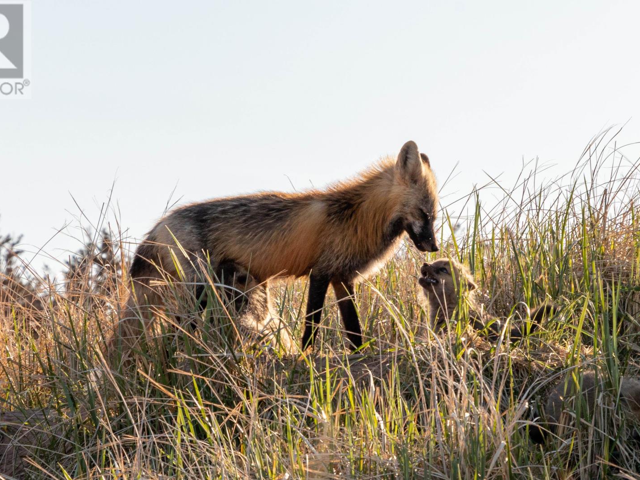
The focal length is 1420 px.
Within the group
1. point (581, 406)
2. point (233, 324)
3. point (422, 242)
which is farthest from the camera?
point (422, 242)

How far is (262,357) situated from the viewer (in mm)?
9973

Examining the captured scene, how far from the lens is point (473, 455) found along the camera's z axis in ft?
22.2

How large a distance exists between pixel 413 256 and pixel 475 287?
3.05 m

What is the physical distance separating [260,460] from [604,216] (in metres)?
6.65

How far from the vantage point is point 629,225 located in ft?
42.5

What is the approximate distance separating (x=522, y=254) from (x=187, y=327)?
171 inches

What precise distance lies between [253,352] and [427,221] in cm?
251

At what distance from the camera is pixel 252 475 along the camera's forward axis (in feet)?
23.3

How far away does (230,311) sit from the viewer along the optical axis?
10.6 meters

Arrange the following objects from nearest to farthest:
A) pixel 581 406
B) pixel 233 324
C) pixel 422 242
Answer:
pixel 581 406 < pixel 233 324 < pixel 422 242

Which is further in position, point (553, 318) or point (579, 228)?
point (579, 228)

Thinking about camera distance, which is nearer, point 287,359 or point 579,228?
point 287,359

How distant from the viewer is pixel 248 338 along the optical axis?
9.95 m

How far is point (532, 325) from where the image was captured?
10.9 metres

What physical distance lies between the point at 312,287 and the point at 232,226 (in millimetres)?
930

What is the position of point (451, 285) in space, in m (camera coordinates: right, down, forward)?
(1.19, 0.41, 12.86)

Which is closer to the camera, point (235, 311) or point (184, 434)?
point (184, 434)

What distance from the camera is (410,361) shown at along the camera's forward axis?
930cm

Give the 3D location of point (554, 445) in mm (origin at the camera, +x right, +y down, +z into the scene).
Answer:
(1265, 1105, 7664)

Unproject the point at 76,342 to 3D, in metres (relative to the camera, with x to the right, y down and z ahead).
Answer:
(-1.67, 0.70, 9.72)

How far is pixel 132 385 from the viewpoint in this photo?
950cm

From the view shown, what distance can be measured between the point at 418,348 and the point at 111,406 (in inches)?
84.2
